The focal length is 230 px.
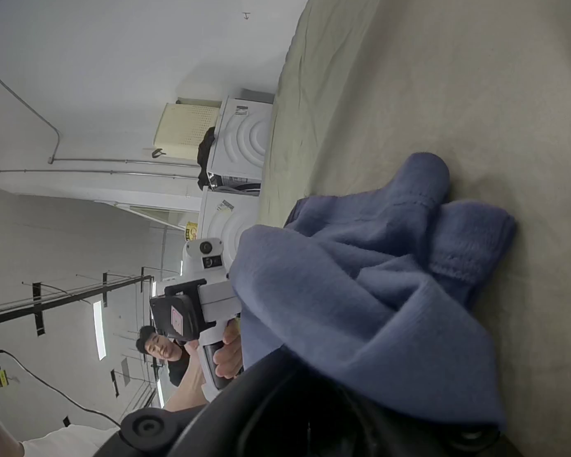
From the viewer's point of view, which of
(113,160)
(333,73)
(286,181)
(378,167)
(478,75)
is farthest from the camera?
(113,160)

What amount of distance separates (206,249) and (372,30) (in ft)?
0.894

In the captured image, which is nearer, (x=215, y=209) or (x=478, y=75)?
(x=478, y=75)

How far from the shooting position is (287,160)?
40.8cm

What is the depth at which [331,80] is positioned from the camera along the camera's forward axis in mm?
195

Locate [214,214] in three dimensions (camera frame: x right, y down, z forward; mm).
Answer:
(-407, -80, 1302)

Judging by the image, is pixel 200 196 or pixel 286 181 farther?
pixel 200 196

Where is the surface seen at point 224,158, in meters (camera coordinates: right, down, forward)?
(-0.373, -0.422, 1.345)

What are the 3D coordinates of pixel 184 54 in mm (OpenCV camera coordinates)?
(-655, -1069, 1108)

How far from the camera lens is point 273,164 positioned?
0.679 m

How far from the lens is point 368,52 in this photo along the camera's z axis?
0.393 ft

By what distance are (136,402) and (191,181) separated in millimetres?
4767

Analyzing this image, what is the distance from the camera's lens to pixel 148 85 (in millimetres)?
1384

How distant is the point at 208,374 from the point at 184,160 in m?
2.272

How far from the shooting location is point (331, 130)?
7.28 inches

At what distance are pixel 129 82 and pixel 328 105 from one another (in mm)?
1946

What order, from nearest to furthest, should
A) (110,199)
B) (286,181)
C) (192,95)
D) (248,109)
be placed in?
(286,181) → (248,109) → (192,95) → (110,199)

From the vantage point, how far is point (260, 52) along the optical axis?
43.89 inches

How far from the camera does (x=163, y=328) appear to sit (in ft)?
0.655

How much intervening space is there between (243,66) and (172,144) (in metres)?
0.733

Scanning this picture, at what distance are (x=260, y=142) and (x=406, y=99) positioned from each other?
4.609 feet

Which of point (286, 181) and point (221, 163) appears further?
point (221, 163)

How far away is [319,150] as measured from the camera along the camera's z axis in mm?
213
